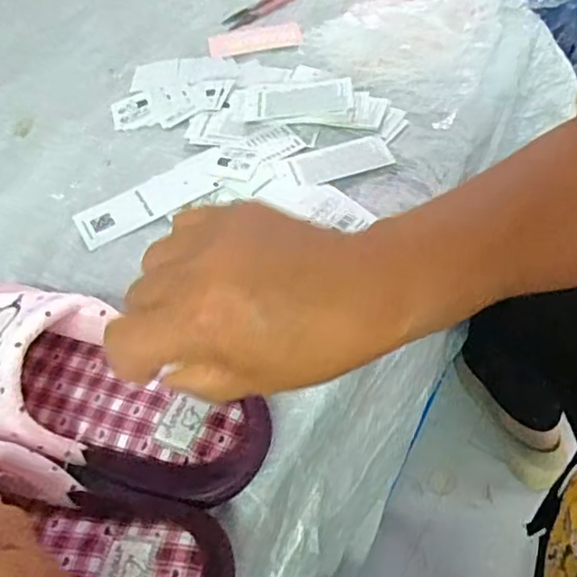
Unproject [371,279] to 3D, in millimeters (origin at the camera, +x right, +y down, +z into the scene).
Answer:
(36, -4, 260)

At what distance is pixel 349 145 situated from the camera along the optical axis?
49.7 cm

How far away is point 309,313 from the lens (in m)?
0.253

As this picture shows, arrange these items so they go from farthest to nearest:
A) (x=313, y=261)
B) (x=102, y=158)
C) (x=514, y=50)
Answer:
1. (x=514, y=50)
2. (x=102, y=158)
3. (x=313, y=261)

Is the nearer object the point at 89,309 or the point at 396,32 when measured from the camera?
the point at 89,309

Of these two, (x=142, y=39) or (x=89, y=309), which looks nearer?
(x=89, y=309)

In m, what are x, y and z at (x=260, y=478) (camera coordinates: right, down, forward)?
(-0.015, 0.105, 0.349)

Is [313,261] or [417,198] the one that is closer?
[313,261]

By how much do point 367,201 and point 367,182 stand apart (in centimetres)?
2.0

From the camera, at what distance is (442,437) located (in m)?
0.865

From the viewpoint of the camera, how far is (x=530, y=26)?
1.991ft

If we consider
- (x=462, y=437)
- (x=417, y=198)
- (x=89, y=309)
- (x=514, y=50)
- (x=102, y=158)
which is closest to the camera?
(x=89, y=309)

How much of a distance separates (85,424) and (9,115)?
1.124 feet

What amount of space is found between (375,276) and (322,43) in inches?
14.41

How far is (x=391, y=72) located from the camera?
1.770 ft

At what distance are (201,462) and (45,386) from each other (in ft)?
0.364

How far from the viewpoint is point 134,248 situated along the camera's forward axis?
46.0cm

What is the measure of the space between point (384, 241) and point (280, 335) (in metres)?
0.068

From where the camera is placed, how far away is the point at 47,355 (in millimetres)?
388

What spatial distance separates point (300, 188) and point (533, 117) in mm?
345

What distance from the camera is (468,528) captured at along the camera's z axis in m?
0.826

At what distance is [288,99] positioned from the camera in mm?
524

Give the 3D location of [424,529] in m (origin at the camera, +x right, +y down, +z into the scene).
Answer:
(0.184, 0.322, 0.825)
